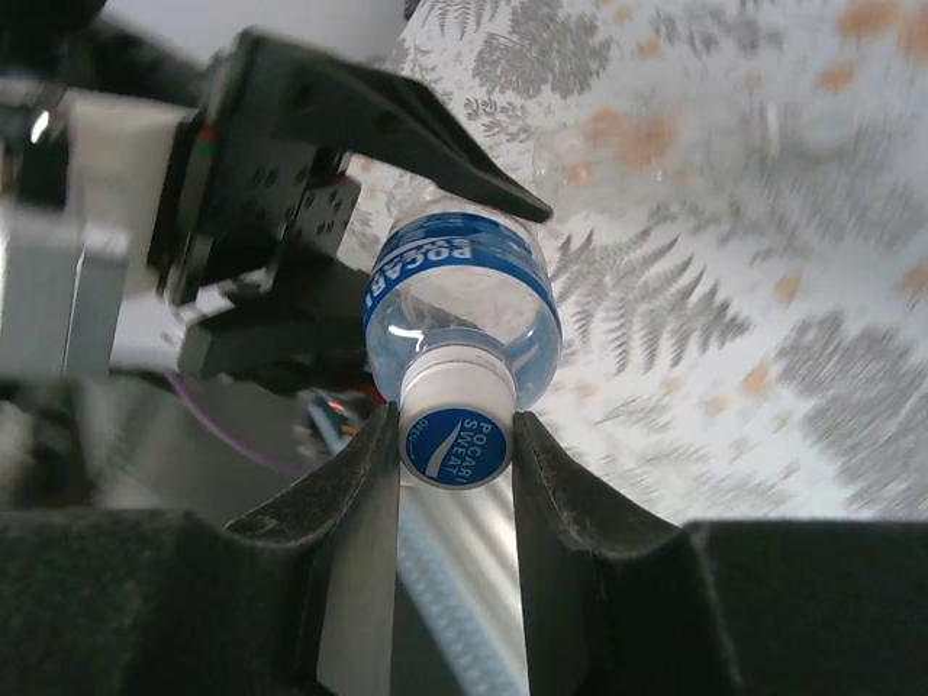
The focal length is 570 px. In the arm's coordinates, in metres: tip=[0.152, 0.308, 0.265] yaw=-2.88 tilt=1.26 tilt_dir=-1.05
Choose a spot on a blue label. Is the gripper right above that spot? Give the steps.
Blue label: at (456, 445)
Spot straight below the gripper: (728, 476)
Gap right in the picture ~ 0.022 m, after correcting for the viewing angle (in raw pixels, the point is left of the landing spot)
Gap up in the picture ~ -0.011 m, after correcting for the viewing angle (in raw pixels, the point is above the landing spot)
Picture right, in the arm's axes = (cos(yaw), sin(yaw)) = (cos(-2.88), sin(-2.88)) = (-0.966, -0.259)
Picture up, in the arm's axes = (-sin(yaw), cos(yaw)) = (0.259, -0.966)
Move = gap right * picture right + gap up * picture up = 0.022 * (-0.966, -0.259) + (-0.011) * (0.259, -0.966) = (-0.024, 0.005) m
Target = tip + move = (0.152, 0.308) + (-0.024, 0.005) = (0.128, 0.313) m
Distance to move = sqrt((-0.024)**2 + 0.005**2) = 0.025 m
Lined up (within 0.02 m)? 0.025 >= 0.02, so no
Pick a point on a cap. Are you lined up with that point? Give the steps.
Cap: at (458, 387)
Spot straight below the gripper: (728, 476)
Gap right in the picture ~ 0.010 m, after correcting for the viewing angle (in raw pixels, the point is left of the landing spot)
Gap up in the picture ~ 0.005 m
Picture right, in the arm's axes = (cos(yaw), sin(yaw)) = (cos(-2.88), sin(-2.88)) = (-0.966, -0.259)
Picture up, in the arm's axes = (-sin(yaw), cos(yaw)) = (0.259, -0.966)
Move = gap right * picture right + gap up * picture up = 0.010 * (-0.966, -0.259) + 0.005 * (0.259, -0.966) = (-0.008, -0.007) m
Target = tip + move = (0.152, 0.308) + (-0.008, -0.007) = (0.144, 0.301) m
Distance to move = sqrt((-0.008)**2 + (-0.007)**2) = 0.011 m
Lined up (within 0.02 m)? 0.011 < 0.02, so yes
